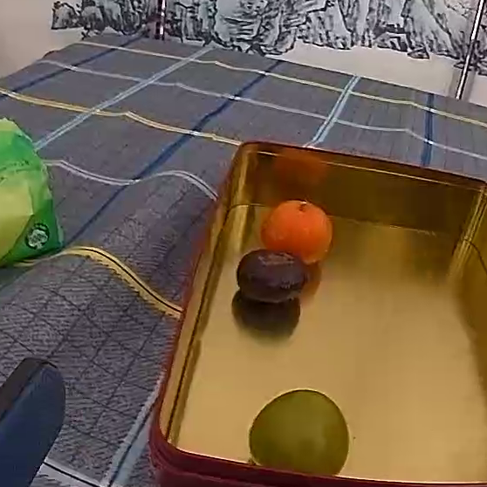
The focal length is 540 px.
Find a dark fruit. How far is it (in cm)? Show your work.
Position in the image: (270, 277)
Edges: (236, 273), (307, 281)
Size in the image = √((307 − 236)² + (281 − 273)²) = 71 px
Physical size ≈ 3.7 cm
Depth = focal length × physical size / size in the image = 540 × 3.7 / 71 = 28.1 cm
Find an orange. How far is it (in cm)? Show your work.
Position in the image: (299, 230)
Edges: (267, 217), (331, 241)
Size in the image = √((331 − 267)² + (241 − 217)²) = 68 px
Physical size ≈ 3.9 cm
Depth = focal length × physical size / size in the image = 540 × 3.9 / 68 = 31.0 cm
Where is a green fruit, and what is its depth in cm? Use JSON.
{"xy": [299, 431], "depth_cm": 18.1}
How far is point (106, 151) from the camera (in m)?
0.410
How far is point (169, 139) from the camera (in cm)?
44.6
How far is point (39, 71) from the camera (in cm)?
56.1
